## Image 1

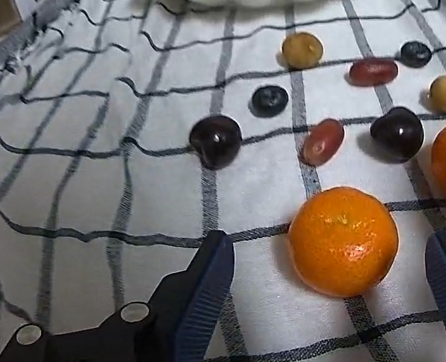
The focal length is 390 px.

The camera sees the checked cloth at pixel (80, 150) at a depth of 24.9 centimeters.
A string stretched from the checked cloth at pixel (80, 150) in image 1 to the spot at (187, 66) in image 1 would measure 10.1 centimeters.
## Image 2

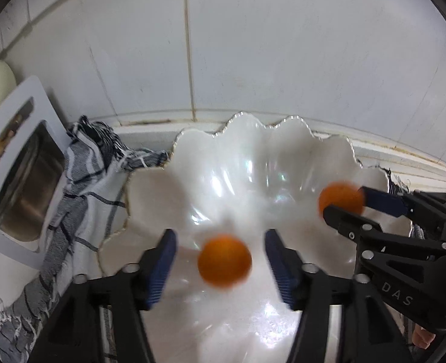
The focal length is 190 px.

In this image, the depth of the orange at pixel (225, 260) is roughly 13.1 centimeters.
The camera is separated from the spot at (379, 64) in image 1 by 22.5 centimeters.
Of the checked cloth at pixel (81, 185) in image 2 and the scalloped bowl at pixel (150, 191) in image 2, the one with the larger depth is the checked cloth.
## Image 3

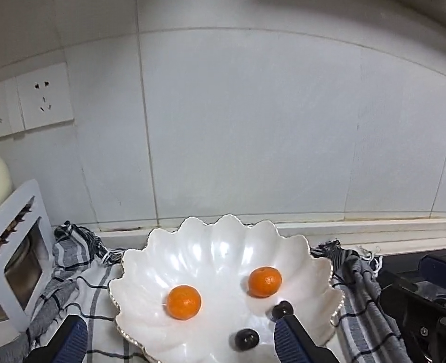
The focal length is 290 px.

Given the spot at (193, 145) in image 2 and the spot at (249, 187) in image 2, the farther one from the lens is the spot at (249, 187) in image 2.
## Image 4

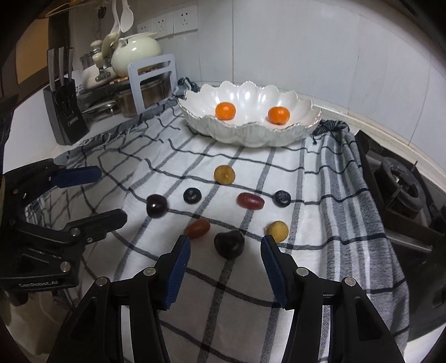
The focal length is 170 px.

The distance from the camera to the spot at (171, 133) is 33.3 centimeters.
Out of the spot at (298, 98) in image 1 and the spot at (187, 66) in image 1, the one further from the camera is the spot at (187, 66) in image 1.
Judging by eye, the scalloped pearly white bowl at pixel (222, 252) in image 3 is 44.1 centimeters from the camera.
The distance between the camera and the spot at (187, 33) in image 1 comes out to 31.5 centimeters.
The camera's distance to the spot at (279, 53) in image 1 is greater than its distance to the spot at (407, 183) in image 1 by 9.0 centimeters.
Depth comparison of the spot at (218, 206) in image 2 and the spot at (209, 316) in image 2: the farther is the spot at (218, 206) in image 2.
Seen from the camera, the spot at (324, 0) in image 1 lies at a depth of 31.5 centimeters.
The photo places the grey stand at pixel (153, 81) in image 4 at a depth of 38.6 centimeters.
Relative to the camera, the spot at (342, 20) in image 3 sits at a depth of 37.1 centimeters.
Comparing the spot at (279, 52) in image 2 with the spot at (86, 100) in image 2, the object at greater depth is the spot at (86, 100) in image 2.
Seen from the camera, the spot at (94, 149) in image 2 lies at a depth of 18.1 centimeters.
